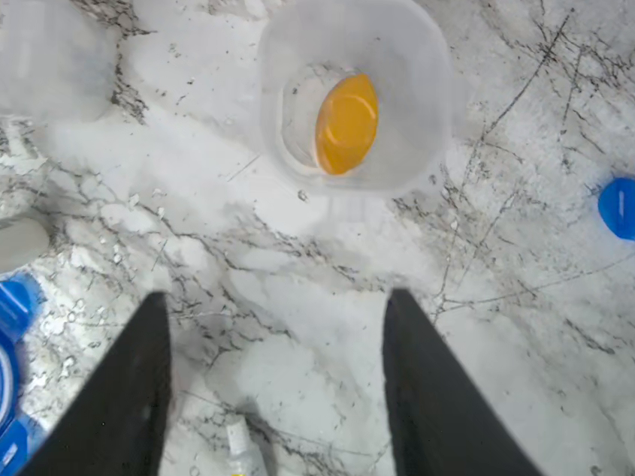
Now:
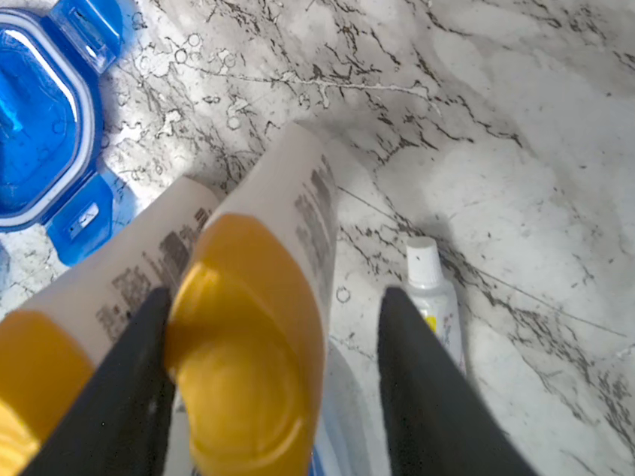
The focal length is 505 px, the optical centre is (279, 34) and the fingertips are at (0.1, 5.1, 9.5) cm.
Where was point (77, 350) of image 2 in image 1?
out of view
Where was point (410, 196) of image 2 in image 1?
[229, 387]
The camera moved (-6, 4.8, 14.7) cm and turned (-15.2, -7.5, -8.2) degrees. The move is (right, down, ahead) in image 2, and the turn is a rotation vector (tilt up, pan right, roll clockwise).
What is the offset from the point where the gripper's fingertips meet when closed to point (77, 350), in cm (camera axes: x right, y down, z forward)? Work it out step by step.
Same point in image 1: out of view, so can't triangulate
Depth by eye ≈ 10.1 cm
Right of the camera ≈ -4.0 cm
Down from the camera ≈ 5.9 cm
Offset = (right, down, depth) - fingertips = (-4.0, 5.9, 10.1) - (0.1, 5.1, 9.5) = (-4.1, 0.8, 0.6) cm
If I closed now, would that point be between the fingertips? maybe
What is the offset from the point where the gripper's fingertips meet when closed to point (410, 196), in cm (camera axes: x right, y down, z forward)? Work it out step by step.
Same point in image 1: (229, 387)
Lens distortion: small
Corrected for the turn = (229, 387) rotated by (15.2, 7.5, 8.2) degrees = (263, 209)
Shift in x = 263 - 410 = -147 px
Pixels from centre = 263 - 279 = -16 px
Depth = (focal length · move right - pixels from centre · move ahead) / shift = (505 · (-6) - (-16) · 14.7) / (-147) = (-3030 - (-235.2)) / (-147) = -2794.8 / (-147) = 19.0 cm
Right of the camera ≈ 4.9 cm
Down from the camera ≈ 5.7 cm
Offset = (right, down, depth) - fingertips = (4.9, 5.7, 19.0) - (0.1, 5.1, 9.5) = (4.8, 0.6, 9.5) cm
If I closed now, would that point be between the fingertips? no
